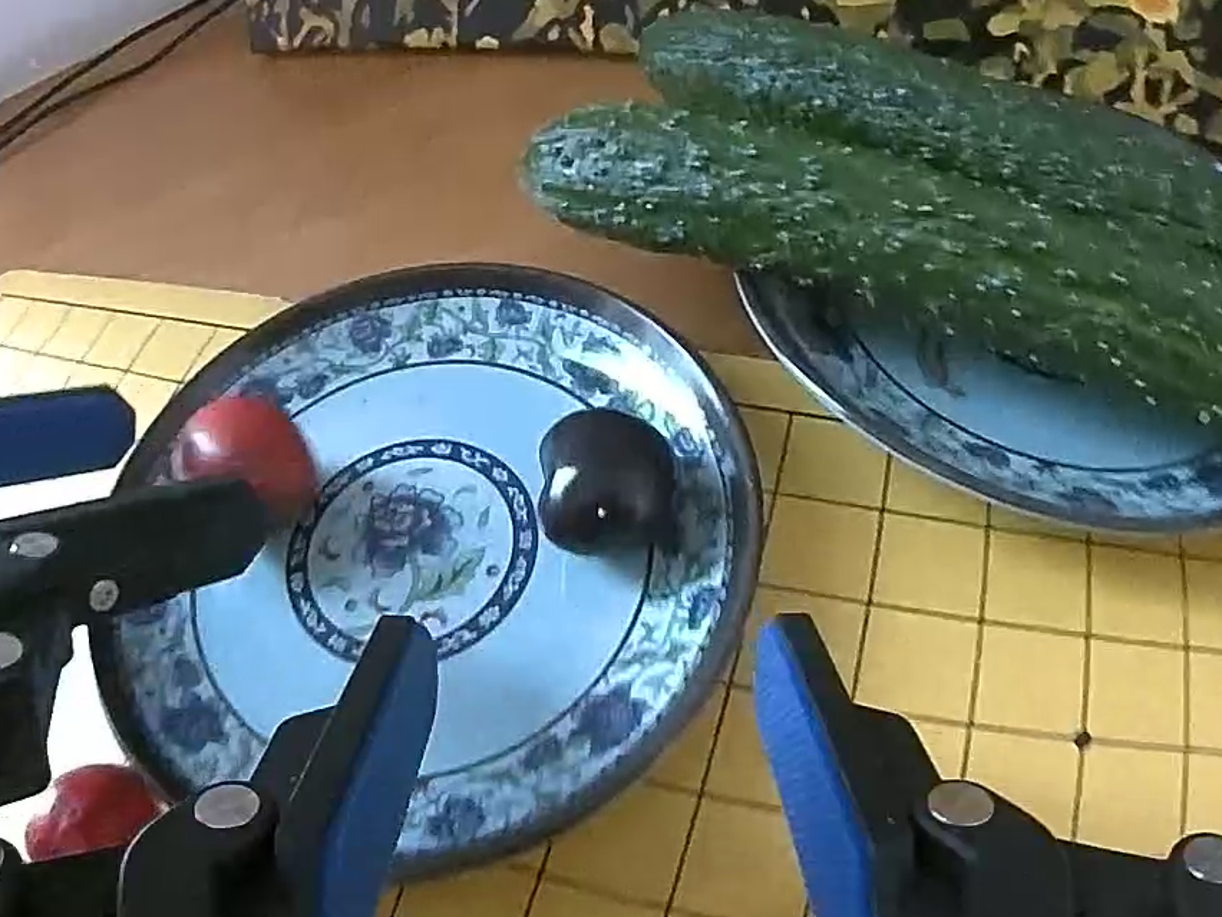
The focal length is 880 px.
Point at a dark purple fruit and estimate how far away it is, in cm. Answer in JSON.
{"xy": [607, 495], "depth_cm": 16.1}
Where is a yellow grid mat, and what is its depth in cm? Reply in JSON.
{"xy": [1102, 739], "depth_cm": 14.1}
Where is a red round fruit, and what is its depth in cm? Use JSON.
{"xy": [248, 445], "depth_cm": 17.6}
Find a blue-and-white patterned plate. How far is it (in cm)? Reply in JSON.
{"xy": [671, 682], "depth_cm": 15.1}
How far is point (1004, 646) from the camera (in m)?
0.16
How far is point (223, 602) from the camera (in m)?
0.18
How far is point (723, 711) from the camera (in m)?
0.16
